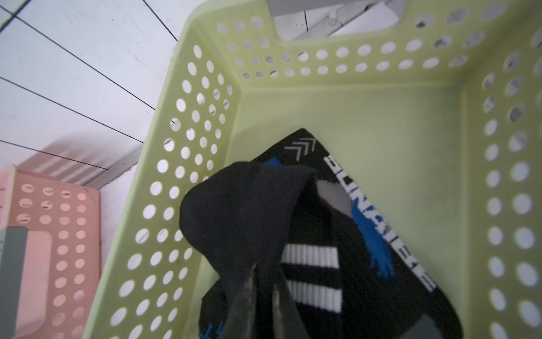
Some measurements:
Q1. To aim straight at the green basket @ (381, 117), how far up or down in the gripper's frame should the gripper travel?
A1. Go 5.4 cm up.

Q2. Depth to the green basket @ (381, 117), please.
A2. Maybe 15.5 cm.

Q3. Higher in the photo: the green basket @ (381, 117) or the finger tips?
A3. The green basket @ (381, 117) is higher in the photo.

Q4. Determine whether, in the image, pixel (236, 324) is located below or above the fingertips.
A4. Pixel (236, 324) appears below the fingertips in the image.

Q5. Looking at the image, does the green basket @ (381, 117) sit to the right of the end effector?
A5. yes

